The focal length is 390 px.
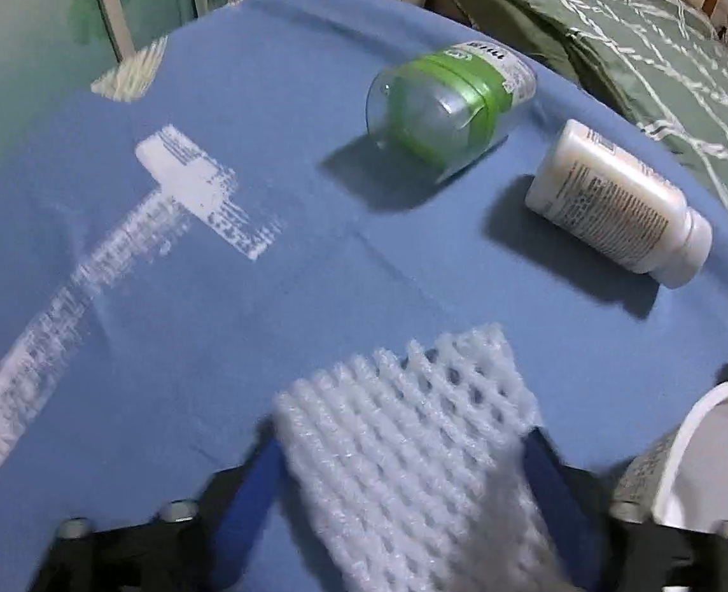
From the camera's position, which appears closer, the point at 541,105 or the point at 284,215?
the point at 284,215

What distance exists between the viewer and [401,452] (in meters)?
0.106

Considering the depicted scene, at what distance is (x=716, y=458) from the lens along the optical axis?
0.287ft

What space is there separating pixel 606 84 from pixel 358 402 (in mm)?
795

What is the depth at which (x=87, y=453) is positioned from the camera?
4.52 inches

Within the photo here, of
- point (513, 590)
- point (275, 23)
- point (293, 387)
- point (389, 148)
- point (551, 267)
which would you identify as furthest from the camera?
point (275, 23)

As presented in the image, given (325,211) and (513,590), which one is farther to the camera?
(325,211)

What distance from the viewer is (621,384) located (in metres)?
0.130

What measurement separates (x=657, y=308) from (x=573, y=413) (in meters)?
0.073

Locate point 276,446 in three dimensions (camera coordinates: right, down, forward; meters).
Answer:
(-0.027, 0.044, 0.107)

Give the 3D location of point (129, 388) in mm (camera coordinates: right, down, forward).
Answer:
(-91, 32, 127)

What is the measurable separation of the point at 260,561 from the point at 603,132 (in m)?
0.260

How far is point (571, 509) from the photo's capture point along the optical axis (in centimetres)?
6.8

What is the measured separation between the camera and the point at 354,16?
0.751ft

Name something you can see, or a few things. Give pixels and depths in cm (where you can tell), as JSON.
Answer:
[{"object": "blue tablecloth", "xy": [88, 129]}, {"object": "green label", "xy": [479, 77], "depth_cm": 14.3}, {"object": "white foam net sleeve", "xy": [426, 460]}, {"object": "white pill bottle", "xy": [616, 205], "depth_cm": 12.9}]

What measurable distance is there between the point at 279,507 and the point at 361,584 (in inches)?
1.47

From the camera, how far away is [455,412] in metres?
0.111

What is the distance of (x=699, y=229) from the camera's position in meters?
0.119
